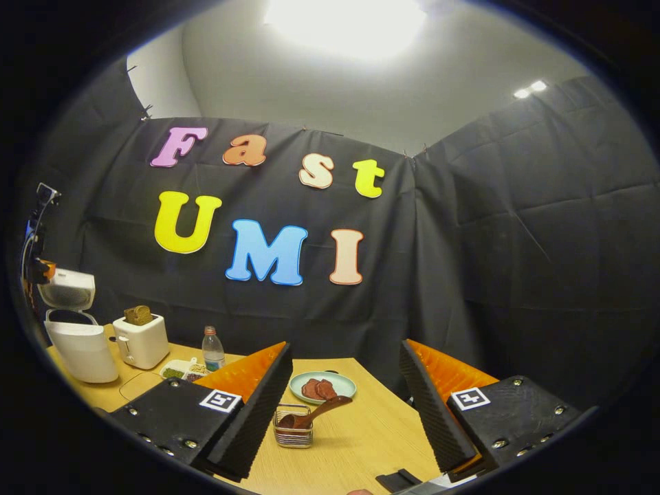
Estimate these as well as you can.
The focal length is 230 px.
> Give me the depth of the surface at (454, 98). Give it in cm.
approx. 134.5 centimetres
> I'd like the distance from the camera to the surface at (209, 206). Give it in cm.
approx. 93.0 centimetres
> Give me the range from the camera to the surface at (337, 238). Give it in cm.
approx. 111.1 centimetres
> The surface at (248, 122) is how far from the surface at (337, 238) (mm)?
approx. 964 millimetres
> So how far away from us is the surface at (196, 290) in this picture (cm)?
approx. 85.9 centimetres
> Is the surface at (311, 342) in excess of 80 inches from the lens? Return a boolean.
false
